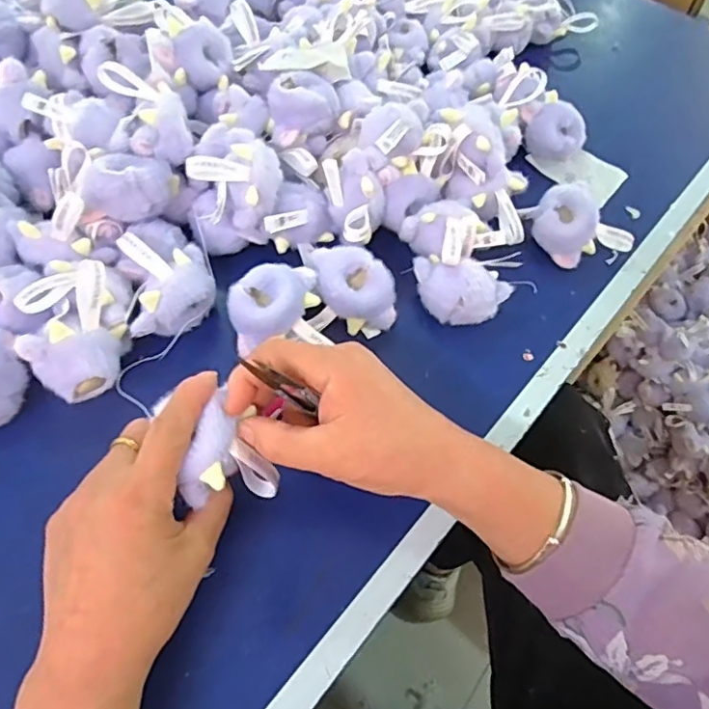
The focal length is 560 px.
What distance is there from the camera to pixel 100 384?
376mm

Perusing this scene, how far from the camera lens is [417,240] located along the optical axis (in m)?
0.446

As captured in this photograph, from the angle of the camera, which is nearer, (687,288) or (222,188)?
(222,188)

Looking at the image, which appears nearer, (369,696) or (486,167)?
(486,167)

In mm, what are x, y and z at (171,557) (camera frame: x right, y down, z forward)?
(-91, 101, 280)

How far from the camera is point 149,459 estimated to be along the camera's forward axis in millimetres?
283

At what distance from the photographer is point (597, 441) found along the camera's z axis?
45.2 centimetres

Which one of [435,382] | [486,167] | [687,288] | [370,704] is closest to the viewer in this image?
[435,382]

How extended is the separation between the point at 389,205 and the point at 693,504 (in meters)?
0.720

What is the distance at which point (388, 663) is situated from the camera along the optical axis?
793 millimetres

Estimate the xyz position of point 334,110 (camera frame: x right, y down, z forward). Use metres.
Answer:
(-0.016, -0.198, 0.455)

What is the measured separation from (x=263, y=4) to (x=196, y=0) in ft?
0.327

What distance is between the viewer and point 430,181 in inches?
17.99

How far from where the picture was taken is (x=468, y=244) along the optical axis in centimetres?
43.0

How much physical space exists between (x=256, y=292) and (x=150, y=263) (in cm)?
7.5

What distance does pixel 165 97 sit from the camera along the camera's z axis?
1.398ft

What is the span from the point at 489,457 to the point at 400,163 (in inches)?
9.69

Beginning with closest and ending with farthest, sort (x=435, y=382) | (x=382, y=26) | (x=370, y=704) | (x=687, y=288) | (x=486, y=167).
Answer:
(x=435, y=382)
(x=486, y=167)
(x=382, y=26)
(x=370, y=704)
(x=687, y=288)

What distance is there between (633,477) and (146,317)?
81.1 cm

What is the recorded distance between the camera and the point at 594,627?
32.2 cm

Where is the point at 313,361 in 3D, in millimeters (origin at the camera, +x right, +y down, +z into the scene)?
(-22, 4, 296)

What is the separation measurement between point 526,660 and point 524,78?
0.499 m

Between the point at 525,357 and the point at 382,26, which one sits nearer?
the point at 525,357
